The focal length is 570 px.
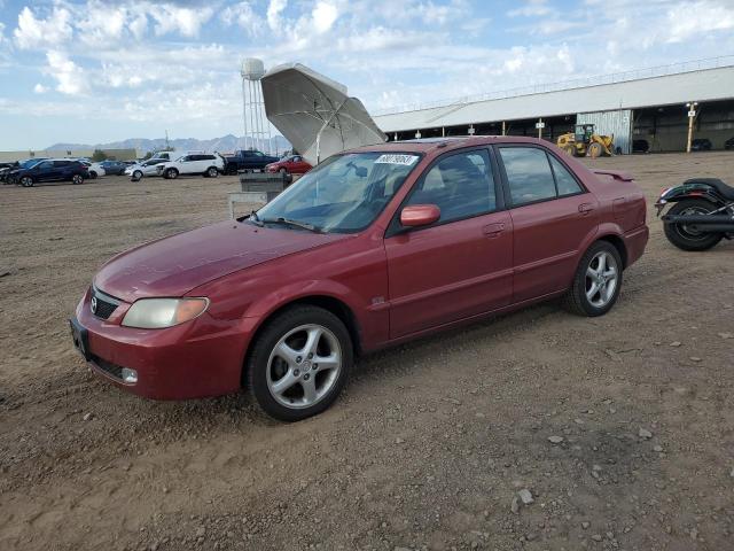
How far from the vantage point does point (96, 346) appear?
10.7ft

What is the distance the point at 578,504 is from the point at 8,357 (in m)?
4.29

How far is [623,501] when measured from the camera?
2.63 m

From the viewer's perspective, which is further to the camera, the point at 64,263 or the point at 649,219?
the point at 649,219

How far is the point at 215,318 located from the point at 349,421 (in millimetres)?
1023

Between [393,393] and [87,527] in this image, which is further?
[393,393]

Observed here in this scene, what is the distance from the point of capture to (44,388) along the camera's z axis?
394 cm

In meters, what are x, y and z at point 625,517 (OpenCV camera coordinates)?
(1.14, 1.06, 2.53)

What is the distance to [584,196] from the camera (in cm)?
486

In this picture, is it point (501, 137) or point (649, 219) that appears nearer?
point (501, 137)

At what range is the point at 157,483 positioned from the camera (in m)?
2.89

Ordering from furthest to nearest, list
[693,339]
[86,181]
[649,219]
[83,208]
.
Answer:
[86,181]
[83,208]
[649,219]
[693,339]

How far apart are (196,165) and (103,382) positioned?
33149mm

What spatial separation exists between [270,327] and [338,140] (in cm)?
946

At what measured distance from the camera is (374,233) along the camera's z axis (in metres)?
3.66

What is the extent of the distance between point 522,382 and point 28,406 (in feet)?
10.6

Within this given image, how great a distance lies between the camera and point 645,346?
4.38 m

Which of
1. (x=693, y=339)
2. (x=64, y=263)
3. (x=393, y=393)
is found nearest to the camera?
(x=393, y=393)

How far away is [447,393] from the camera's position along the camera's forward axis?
3.73m

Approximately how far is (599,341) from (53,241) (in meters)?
10.0

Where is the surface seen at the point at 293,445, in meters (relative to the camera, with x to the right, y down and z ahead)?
(-0.41, 0.95, 3.19)

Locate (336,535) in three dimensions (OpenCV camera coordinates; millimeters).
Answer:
(-132, 1127, 2484)

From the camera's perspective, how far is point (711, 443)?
9.97ft
